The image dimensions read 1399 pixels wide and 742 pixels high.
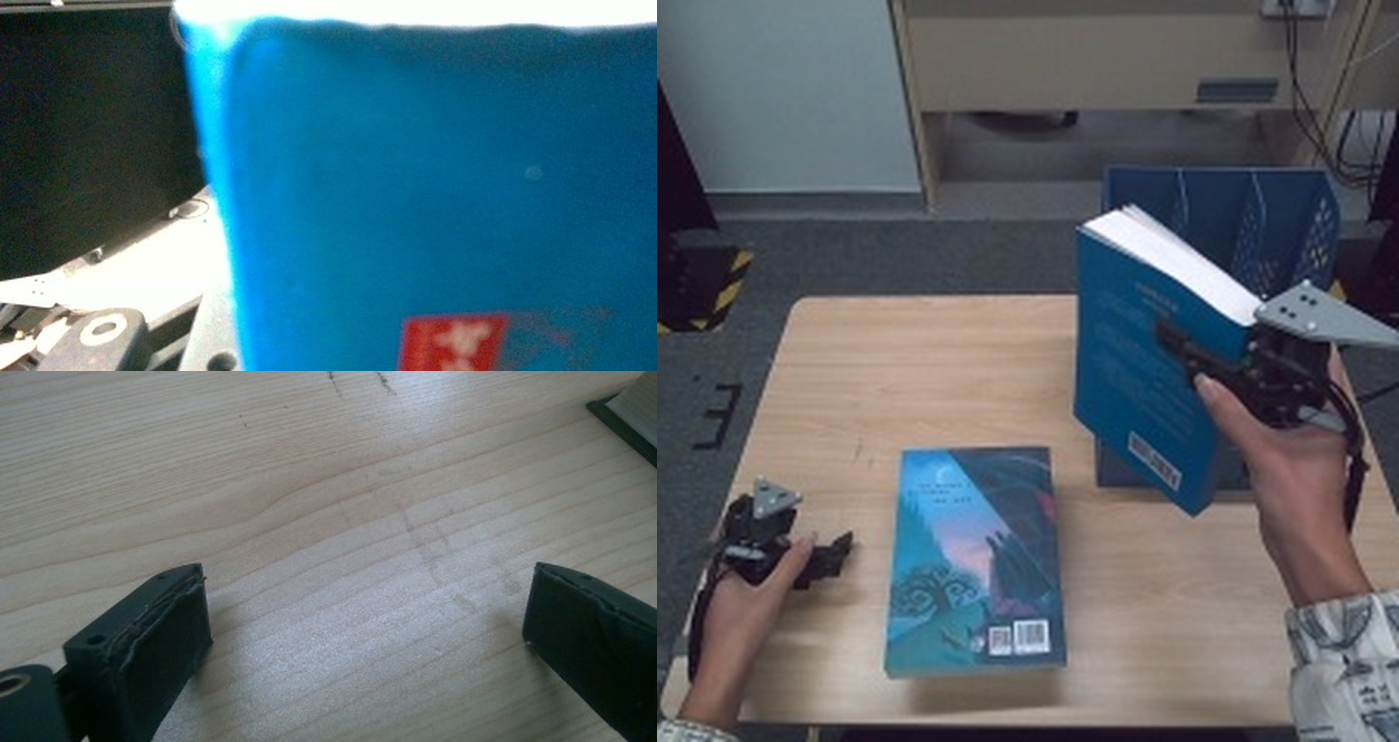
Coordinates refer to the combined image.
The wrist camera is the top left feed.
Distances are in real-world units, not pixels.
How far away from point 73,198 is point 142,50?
0.653 meters

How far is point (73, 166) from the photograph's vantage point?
1.281m

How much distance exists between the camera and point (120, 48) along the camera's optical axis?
4.129ft

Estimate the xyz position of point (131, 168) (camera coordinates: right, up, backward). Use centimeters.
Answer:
(-85.9, 7.1, -147.5)

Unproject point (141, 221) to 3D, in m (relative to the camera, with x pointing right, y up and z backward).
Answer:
(-0.894, -0.176, -1.612)

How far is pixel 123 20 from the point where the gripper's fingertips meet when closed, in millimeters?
1488

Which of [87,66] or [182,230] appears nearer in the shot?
[87,66]

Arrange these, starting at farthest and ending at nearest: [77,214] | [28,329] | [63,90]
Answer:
[77,214] > [63,90] > [28,329]

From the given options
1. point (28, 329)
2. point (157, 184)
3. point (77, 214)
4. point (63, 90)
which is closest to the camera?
point (28, 329)

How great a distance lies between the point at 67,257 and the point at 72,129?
55.5 cm

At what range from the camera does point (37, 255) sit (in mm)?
1304

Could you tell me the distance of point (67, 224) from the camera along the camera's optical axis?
1347 mm

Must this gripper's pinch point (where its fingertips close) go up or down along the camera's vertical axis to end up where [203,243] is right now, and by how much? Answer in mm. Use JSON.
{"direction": "down", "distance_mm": 276}

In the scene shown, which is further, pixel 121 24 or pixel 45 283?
pixel 121 24

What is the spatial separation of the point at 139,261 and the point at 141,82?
0.801 m

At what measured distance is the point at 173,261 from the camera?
1.517 meters

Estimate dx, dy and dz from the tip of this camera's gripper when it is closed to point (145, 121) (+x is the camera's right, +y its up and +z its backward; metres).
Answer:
(-0.793, 0.282, -1.325)

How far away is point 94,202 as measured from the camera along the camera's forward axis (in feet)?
4.593

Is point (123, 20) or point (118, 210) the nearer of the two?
point (123, 20)

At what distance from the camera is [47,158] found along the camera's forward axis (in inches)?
47.35

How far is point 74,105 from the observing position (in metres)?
1.211

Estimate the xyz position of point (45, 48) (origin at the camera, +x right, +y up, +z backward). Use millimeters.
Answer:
(-920, 448, -1091)

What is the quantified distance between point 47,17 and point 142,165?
2.055 feet

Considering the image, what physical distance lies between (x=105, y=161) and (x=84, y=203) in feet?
0.629

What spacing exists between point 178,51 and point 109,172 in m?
0.591

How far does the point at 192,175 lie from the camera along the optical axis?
1.743m
